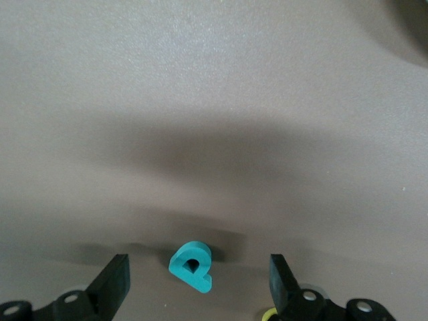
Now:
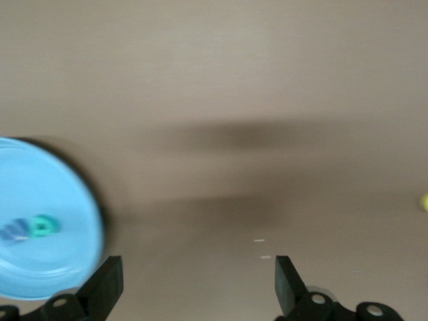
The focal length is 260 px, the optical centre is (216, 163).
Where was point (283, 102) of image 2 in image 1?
[55, 104]
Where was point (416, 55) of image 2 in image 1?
[289, 98]
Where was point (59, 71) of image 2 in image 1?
out of view
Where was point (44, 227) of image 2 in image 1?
out of view
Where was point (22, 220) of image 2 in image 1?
out of view
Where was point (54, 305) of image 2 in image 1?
on the gripper
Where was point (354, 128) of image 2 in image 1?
[174, 184]
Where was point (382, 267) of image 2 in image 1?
out of view
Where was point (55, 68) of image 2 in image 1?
out of view
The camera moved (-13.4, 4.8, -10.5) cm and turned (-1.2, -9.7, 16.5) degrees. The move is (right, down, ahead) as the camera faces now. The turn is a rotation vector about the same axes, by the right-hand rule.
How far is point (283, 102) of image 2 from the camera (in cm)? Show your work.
Match in image 1: (55, 104)
Lens distortion: small
Corrected for the turn = (55, 104) rotated by (1.2, 9.7, -16.5) degrees = (100, 142)
Shift in x = 100 - 283 = -183 px
Pixels from centre = 100 - 216 = -116 px
Depth = (focal length * move right - pixels from centre * move ahead) / shift = (260 * (-13.4) - (-116) * (-10.5)) / (-183) = (-3484 - 1218) / (-183) = -4702 / (-183) = 25.7 cm
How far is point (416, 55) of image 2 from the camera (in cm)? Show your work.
Match in image 1: (289, 98)
Lens distortion: small
Corrected for the turn = (289, 98) rotated by (1.2, 9.7, -16.5) degrees = (315, 62)
Shift in x = 315 - 416 = -101 px
Pixels from centre = 315 - 216 = 99 px
Depth = (focal length * move right - pixels from centre * move ahead) / shift = (260 * (-13.4) - 99 * (-10.5)) / (-101) = (-3484 - (-1039.5)) / (-101) = -2444.5 / (-101) = 24.2 cm
